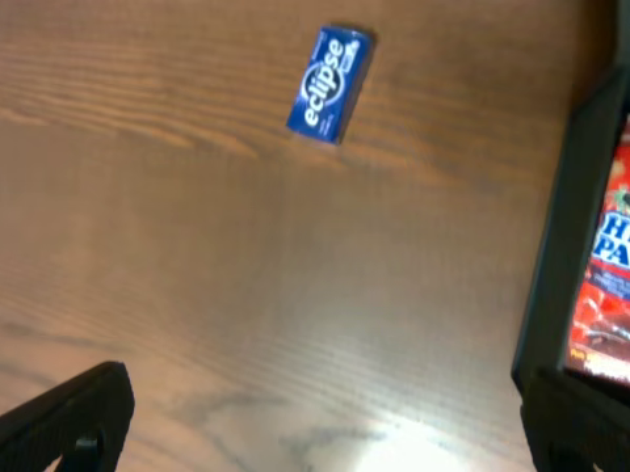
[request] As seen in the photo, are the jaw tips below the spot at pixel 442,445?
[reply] no
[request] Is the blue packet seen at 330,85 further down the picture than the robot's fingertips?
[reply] no
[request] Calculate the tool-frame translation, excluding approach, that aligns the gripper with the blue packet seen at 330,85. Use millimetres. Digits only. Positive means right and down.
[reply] 5, -37
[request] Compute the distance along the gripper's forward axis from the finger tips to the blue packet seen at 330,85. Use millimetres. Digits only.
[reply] 242
